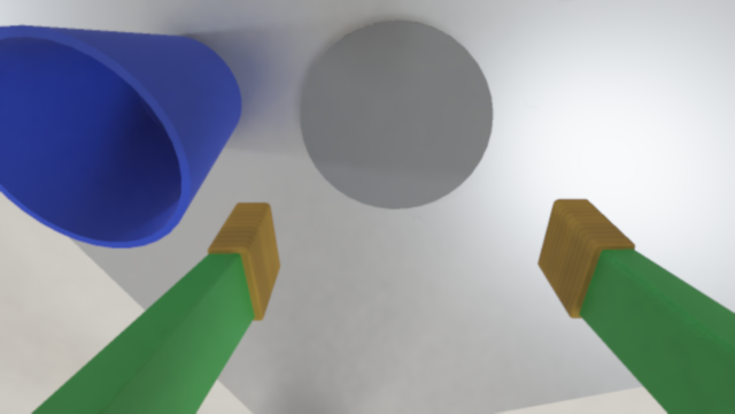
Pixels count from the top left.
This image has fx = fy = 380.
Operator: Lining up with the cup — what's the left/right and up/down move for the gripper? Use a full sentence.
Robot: The offset is 13.3 centimetres to the left and 0.1 centimetres up.
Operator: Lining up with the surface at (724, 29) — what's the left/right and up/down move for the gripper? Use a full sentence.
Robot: The offset is 13.7 centimetres to the right and 4.5 centimetres up.
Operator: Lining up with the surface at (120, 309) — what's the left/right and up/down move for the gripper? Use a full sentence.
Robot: The offset is 20.0 centimetres to the left and 15.2 centimetres down.
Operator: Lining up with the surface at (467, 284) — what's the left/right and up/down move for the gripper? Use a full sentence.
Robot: The offset is 5.2 centimetres to the right and 10.4 centimetres down.
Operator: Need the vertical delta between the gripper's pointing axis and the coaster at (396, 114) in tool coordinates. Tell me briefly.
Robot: Offset is 0.6 centimetres up.
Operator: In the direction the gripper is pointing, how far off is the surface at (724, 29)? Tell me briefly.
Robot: 8.8 centimetres more.
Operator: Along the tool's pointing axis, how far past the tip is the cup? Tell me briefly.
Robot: 8.2 centimetres in the pointing direction.
